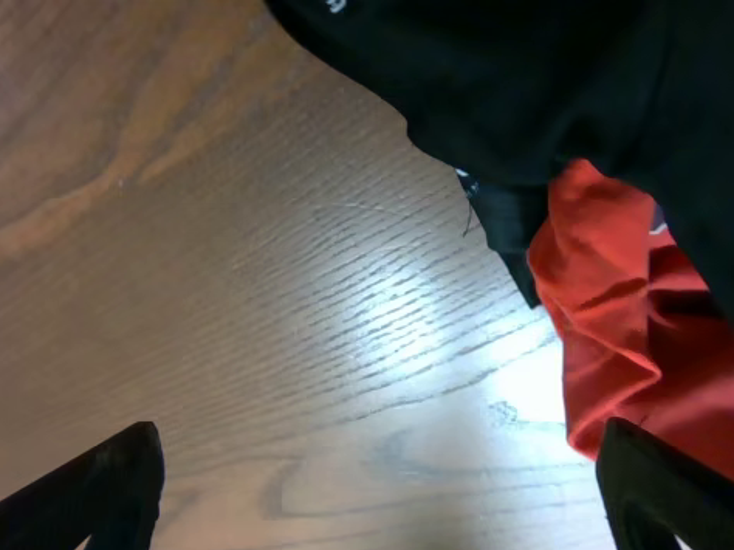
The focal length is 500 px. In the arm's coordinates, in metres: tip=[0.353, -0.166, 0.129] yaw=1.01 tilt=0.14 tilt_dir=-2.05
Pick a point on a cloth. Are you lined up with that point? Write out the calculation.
Cloth: at (661, 371)
Spot straight below the gripper: (423, 221)
Offset right in the picture ~ 0.091 m
Offset up in the picture ~ -0.035 m
Picture right, in the arm's axes = (cos(yaw), sin(yaw)) = (cos(1.01), sin(1.01)) = (0.532, 0.847)
Picture up, in the arm's axes = (-sin(yaw), cos(yaw)) = (-0.847, 0.532)
Move = offset right * picture right + offset up * picture up = 0.091 * (0.532, 0.847) + (-0.035) * (-0.847, 0.532) = (0.078, 0.058) m
New position = tip + move = (0.353, -0.166) + (0.078, 0.058) = (0.431, -0.108) m
Length of the move = sqrt(0.078**2 + 0.058**2) = 0.097 m
Lined up (within 0.02 m)? 0.097 >= 0.02, so no
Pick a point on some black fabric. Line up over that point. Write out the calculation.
Black fabric: at (709, 95)
Spot straight below the gripper: (423, 221)
Offset right in the picture ~ 0.079 m
Offset up in the picture ~ 0.060 m
Picture right, in the arm's axes = (cos(yaw), sin(yaw)) = (cos(1.01), sin(1.01)) = (0.532, 0.847)
Picture up, in the arm's axes = (-sin(yaw), cos(yaw)) = (-0.847, 0.532)
Move = offset right * picture right + offset up * picture up = 0.079 * (0.532, 0.847) + 0.060 * (-0.847, 0.532) = (-0.009, 0.099) m
New position = tip + move = (0.353, -0.166) + (-0.009, 0.099) = (0.344, -0.067) m
Length of the move = sqrt((-0.009)**2 + 0.099**2) = 0.099 m
Lined up before moving (within 0.02 m)? 0.099 >= 0.02, so no
